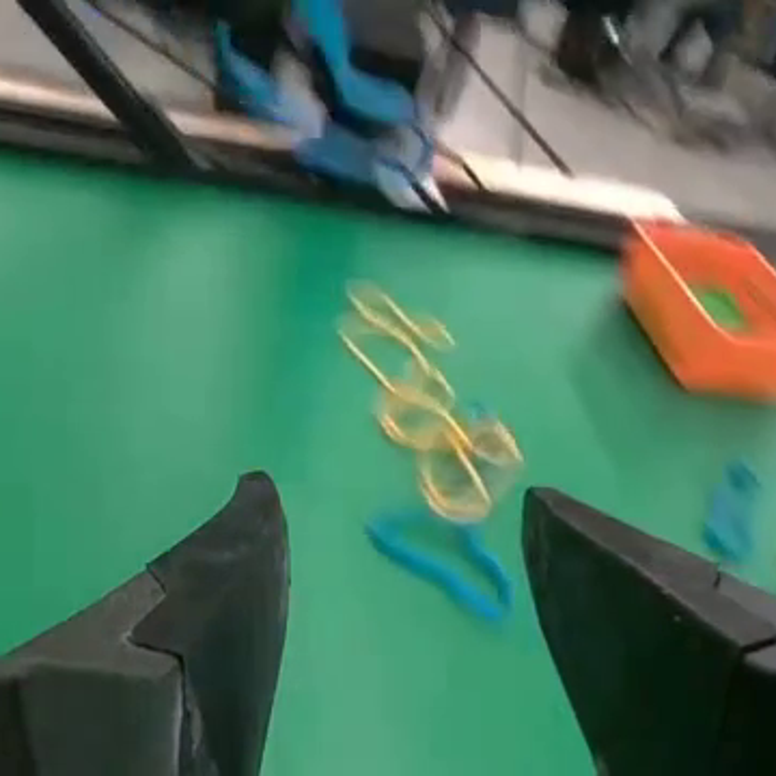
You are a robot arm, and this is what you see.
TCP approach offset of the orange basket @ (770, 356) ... 34.4 cm
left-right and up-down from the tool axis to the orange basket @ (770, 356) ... 26.4 cm right, then 8.5 cm down
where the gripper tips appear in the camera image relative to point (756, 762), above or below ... above
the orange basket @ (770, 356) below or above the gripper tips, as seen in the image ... above
